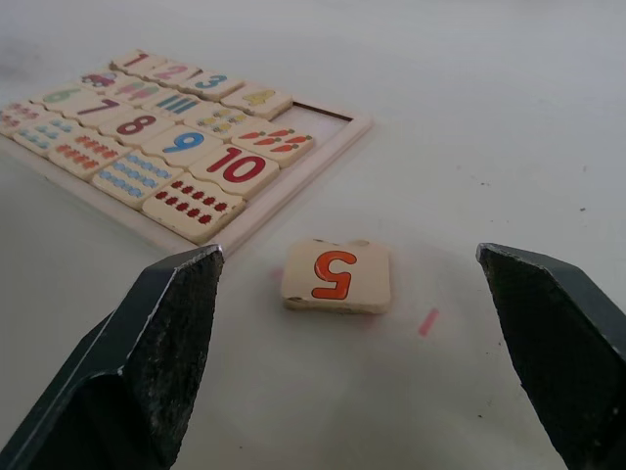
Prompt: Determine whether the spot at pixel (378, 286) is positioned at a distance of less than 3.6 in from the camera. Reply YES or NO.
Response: NO

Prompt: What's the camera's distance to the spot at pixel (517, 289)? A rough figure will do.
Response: 3 in

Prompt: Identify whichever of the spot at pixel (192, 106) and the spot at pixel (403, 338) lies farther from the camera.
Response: The spot at pixel (192, 106)

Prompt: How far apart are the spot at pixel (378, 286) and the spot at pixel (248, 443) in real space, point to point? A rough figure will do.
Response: 2 in

